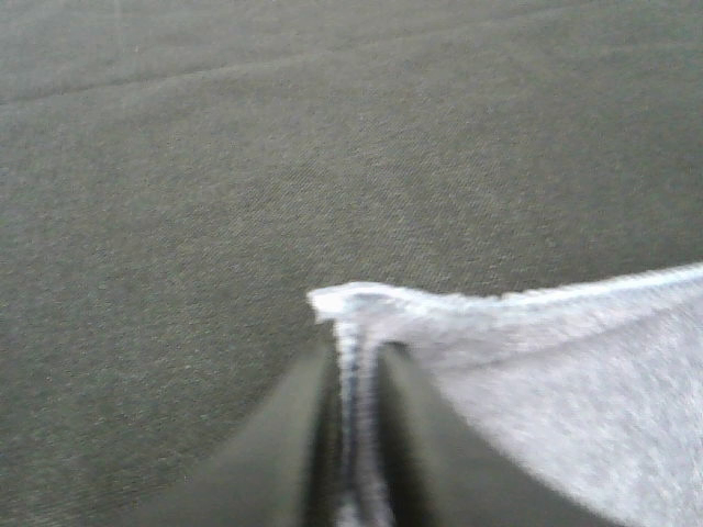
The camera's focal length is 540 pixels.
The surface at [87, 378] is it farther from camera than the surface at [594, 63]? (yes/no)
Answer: no
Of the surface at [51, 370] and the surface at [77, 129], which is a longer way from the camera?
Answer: the surface at [77, 129]
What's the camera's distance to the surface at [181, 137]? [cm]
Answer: 33 centimetres
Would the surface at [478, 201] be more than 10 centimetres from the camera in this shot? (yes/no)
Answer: yes
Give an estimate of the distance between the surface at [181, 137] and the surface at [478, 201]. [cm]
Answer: 18 centimetres
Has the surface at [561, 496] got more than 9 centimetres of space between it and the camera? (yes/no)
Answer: no
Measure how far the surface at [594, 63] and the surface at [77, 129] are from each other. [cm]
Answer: 35 centimetres
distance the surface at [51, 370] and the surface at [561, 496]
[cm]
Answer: 21 centimetres
